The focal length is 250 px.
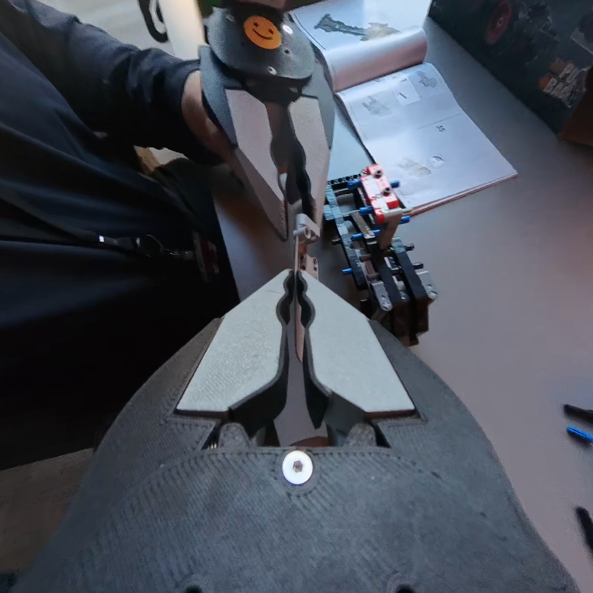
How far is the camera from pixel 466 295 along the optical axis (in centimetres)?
22.8

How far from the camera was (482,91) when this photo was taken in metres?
0.30

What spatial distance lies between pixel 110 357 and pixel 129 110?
0.875 ft

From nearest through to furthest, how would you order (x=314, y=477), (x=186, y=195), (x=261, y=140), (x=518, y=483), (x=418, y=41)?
(x=314, y=477) < (x=261, y=140) < (x=518, y=483) < (x=418, y=41) < (x=186, y=195)

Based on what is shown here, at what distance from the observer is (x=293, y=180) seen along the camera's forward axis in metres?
0.20

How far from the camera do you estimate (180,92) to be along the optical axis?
23.6cm

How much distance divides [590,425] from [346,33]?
495 millimetres

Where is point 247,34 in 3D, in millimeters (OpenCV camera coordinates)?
(-33, -176, 167)

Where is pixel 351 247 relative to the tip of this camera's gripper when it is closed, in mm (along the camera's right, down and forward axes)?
(49, -29, 67)

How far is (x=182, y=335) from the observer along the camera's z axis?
1.189ft

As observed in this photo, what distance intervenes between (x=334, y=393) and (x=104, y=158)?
1.167ft

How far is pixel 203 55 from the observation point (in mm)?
160

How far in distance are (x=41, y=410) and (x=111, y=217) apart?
208mm

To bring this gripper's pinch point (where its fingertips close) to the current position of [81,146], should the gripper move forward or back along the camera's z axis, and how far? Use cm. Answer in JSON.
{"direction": "forward", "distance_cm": 10.3}

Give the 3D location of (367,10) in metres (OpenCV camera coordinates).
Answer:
(0.102, -0.412, 0.359)

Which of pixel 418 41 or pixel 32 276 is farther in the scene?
pixel 418 41

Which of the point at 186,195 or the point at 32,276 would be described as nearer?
the point at 32,276

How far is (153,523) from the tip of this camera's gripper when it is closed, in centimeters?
12.5

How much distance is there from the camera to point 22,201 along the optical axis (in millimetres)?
198

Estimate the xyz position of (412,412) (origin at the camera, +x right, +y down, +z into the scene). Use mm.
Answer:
(30, 30, 64)

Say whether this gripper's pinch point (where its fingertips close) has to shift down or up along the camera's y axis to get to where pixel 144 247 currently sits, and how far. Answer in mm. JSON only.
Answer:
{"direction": "up", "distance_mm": 41}

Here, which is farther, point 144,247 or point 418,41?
point 418,41

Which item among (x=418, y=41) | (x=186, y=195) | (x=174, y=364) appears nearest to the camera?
(x=174, y=364)

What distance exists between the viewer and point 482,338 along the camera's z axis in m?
0.22

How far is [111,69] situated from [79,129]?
0.07 metres

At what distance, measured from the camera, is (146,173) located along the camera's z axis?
1.523ft

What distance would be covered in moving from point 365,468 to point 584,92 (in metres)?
0.39
